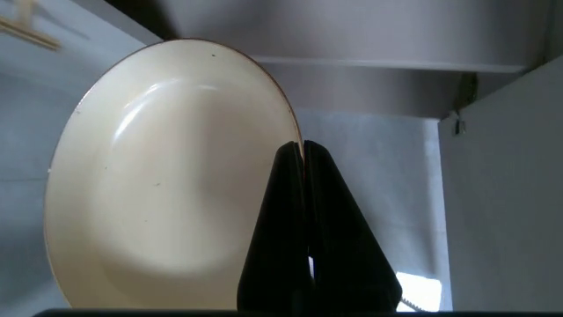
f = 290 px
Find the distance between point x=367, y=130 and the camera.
Approximately 703 mm.
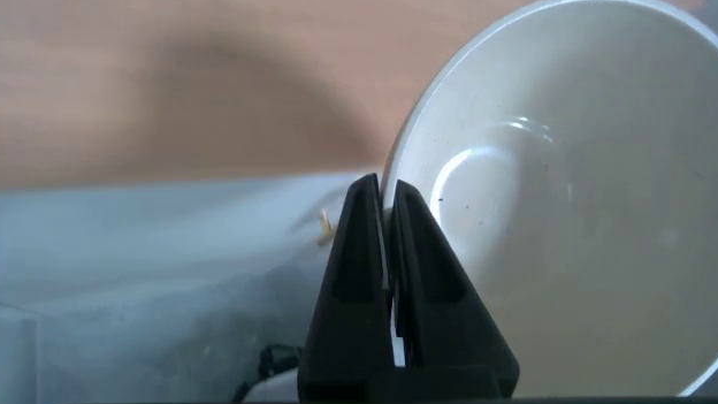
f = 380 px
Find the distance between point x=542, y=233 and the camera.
Approximately 167 mm.
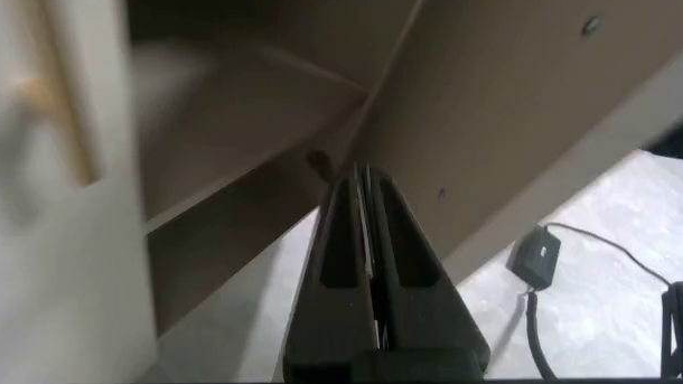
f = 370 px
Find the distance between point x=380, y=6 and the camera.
Approximately 457 mm.
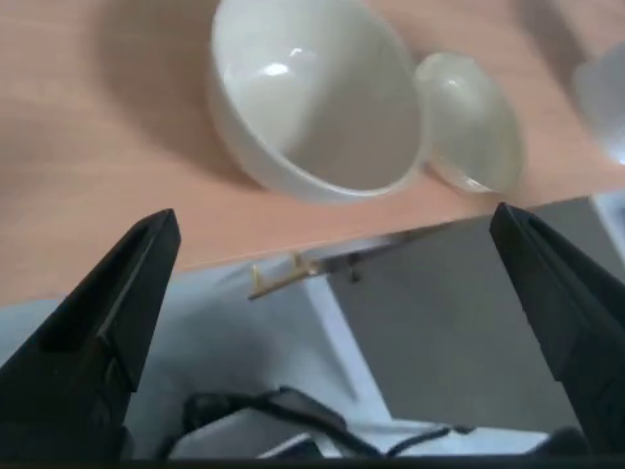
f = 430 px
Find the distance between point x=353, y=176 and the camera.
Approximately 260 mm.
